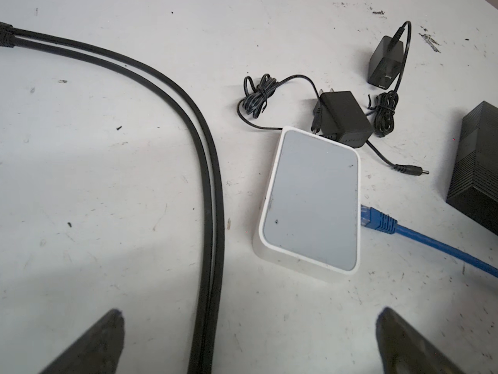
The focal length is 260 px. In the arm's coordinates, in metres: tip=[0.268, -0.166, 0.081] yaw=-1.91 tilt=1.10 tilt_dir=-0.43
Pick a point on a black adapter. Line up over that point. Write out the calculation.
Black adapter: at (388, 57)
Spot straight below the gripper: (224, 341)
Offset right in the picture ≈ 0.170 m
Offset up in the picture ≈ 0.254 m
Picture right, in the arm's axes = (cos(yaw), sin(yaw)) = (cos(-1.91), sin(-1.91)) = (-0.333, -0.943)
Picture up, in the arm's axes = (-sin(yaw), cos(yaw)) = (0.943, -0.333)
Move = offset right × picture right + offset up × picture up = 0.170 × (-0.333, -0.943) + 0.254 × (0.943, -0.333) = (0.183, -0.245) m
Goal = tip + move = (0.268, -0.166) + (0.183, -0.245) = (0.451, -0.411) m
Length of the move = √(0.183² + (-0.245)²) = 0.306 m
Lined up already (within 0.02 m)? 0.306 ≥ 0.02, so no
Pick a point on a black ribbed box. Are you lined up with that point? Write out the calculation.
Black ribbed box: at (496, 188)
Spot straight below the gripper: (224, 341)
Offset right in the picture ≈ 0.226 m
Offset up in the picture ≈ 0.103 m
Picture right, in the arm's axes = (cos(yaw), sin(yaw)) = (cos(-1.91), sin(-1.91)) = (-0.333, -0.943)
Picture up, in the arm's axes = (-sin(yaw), cos(yaw)) = (0.943, -0.333)
Move = offset right × picture right + offset up × picture up = 0.226 × (-0.333, -0.943) + 0.103 × (0.943, -0.333) = (0.022, -0.247) m
Goal = tip + move = (0.268, -0.166) + (0.022, -0.247) = (0.290, -0.413) m
Length of the move = √(0.022² + (-0.247)²) = 0.248 m
Lined up (within 0.02 m)? 0.248 ≥ 0.02, so no
